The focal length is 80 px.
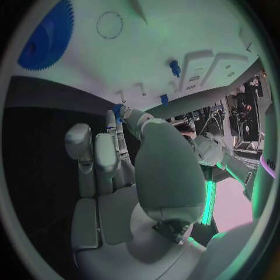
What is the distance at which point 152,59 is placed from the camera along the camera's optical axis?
0.290 feet

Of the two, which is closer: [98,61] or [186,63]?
[98,61]

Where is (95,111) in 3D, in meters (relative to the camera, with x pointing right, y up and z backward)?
(-0.120, 0.064, -0.197)

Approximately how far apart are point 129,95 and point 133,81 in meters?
0.04

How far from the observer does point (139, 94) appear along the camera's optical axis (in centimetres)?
17.4

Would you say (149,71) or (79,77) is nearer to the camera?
(79,77)

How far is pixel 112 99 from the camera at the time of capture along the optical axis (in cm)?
16.4

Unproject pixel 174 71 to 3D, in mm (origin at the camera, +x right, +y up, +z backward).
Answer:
(57, 86, -99)

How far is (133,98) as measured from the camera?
18.9cm

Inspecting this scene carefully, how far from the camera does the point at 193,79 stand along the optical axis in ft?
0.42

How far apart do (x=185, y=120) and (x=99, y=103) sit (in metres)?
1.67

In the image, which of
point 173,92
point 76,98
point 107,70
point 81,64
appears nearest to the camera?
point 81,64

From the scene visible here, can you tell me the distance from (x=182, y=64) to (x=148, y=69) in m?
0.06

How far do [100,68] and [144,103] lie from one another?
16.4cm

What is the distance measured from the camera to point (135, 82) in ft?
0.43

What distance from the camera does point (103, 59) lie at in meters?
0.07

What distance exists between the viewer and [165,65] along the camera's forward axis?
3.98 inches
